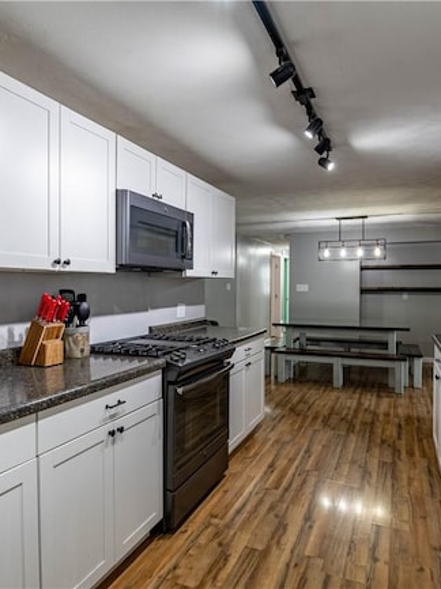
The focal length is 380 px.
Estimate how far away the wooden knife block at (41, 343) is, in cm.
184.9
